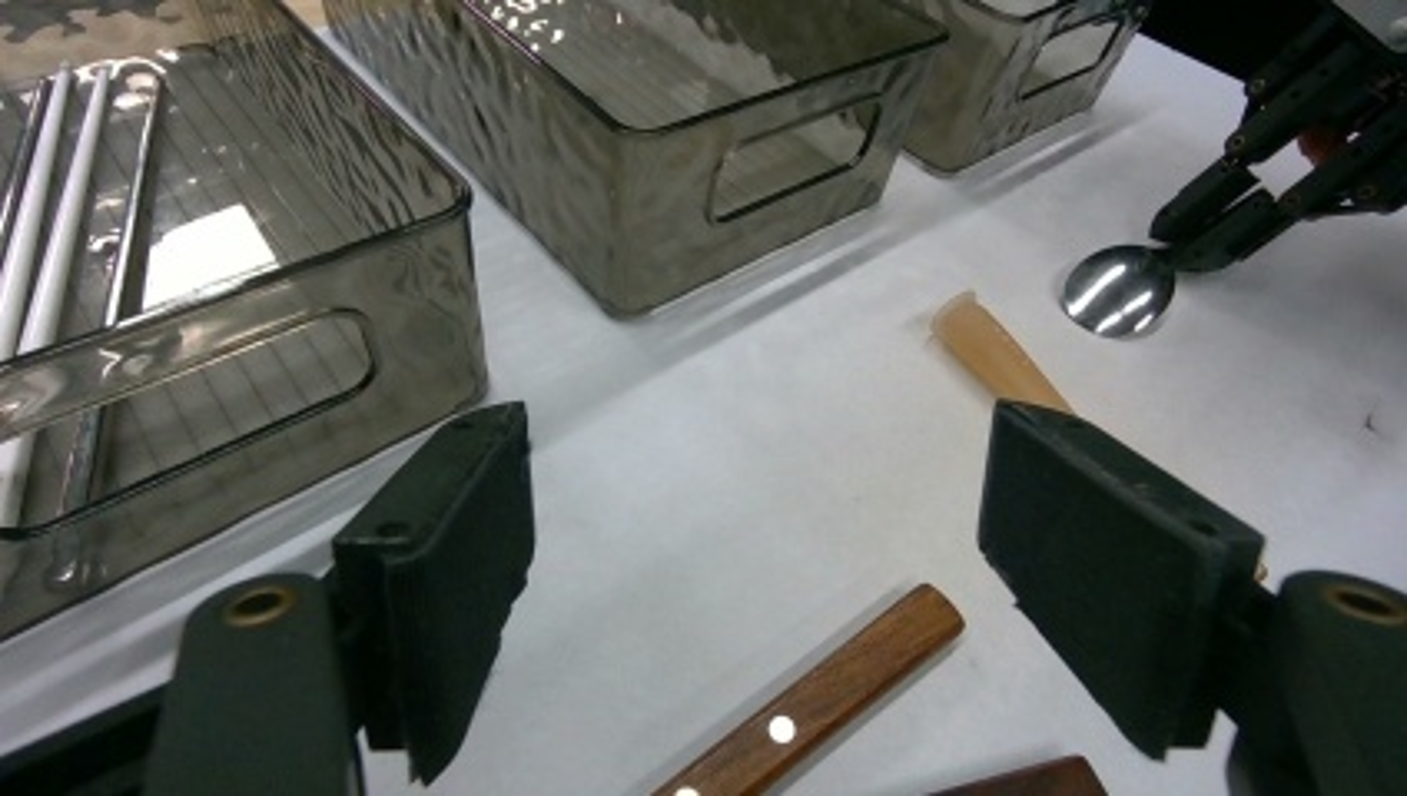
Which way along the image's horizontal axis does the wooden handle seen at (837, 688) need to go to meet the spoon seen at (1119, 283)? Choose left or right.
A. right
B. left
A. right
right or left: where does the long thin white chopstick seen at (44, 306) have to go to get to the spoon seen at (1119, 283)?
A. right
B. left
A. right
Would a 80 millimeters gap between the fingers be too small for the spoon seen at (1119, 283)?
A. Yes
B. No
B. No
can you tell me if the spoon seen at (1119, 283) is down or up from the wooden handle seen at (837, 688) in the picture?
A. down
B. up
B. up
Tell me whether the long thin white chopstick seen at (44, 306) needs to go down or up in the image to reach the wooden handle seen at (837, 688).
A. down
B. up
A. down
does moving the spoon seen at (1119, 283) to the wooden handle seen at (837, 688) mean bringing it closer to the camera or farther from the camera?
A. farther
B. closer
B. closer
